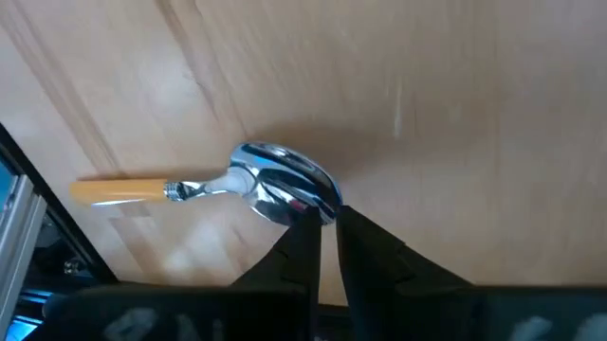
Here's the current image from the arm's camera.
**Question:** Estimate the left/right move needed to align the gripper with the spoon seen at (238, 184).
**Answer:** 3.8 cm left.

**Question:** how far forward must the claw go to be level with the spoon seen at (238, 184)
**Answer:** It's 2.8 cm.

